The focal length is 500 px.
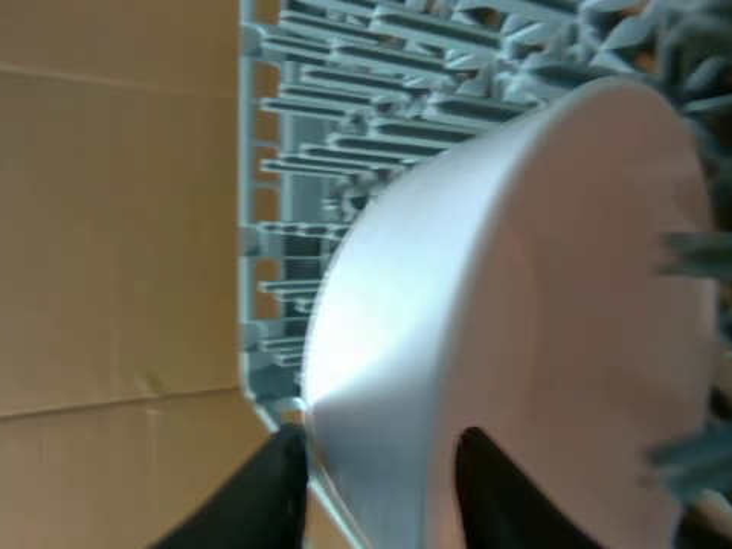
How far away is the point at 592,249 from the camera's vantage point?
13.9 cm

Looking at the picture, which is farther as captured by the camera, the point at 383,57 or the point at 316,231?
the point at 316,231

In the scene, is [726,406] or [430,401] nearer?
[430,401]

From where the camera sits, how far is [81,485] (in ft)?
1.921

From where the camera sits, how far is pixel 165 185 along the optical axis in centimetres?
60.8

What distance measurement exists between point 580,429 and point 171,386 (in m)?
0.573

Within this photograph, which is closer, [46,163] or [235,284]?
[46,163]

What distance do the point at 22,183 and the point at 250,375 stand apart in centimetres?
33.1

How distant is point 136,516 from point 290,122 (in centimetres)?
50.8

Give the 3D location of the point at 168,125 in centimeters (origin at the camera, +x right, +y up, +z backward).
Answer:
(-23.9, 18.0, -60.6)

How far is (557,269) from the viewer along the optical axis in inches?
5.48

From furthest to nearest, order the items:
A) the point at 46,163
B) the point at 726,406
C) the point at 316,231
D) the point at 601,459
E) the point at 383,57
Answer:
the point at 46,163, the point at 316,231, the point at 383,57, the point at 726,406, the point at 601,459

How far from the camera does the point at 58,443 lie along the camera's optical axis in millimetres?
572

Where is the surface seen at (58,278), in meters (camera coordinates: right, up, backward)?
(-0.344, -0.004, -0.563)

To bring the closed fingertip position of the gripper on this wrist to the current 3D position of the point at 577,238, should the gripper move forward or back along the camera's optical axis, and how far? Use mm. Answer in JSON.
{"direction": "forward", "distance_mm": 41}

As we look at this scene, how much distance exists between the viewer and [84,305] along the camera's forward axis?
575 millimetres

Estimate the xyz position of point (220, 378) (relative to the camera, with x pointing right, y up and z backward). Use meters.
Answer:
(-0.188, -0.135, -0.648)

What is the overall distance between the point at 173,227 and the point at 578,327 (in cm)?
56.0

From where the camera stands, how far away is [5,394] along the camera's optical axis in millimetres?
547

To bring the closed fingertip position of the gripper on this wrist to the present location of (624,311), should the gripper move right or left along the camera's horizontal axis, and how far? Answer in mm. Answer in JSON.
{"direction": "right", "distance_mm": 77}

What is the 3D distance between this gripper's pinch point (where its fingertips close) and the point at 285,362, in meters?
0.405

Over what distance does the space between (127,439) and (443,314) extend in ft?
2.090

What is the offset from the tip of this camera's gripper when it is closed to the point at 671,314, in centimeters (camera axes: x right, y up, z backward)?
(9.5, 2.1, -5.8)

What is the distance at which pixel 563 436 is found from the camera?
14.5 centimetres

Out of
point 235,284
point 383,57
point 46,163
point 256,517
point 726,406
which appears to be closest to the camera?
point 256,517

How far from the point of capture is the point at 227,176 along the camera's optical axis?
63.8cm

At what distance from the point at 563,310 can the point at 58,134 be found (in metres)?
0.598
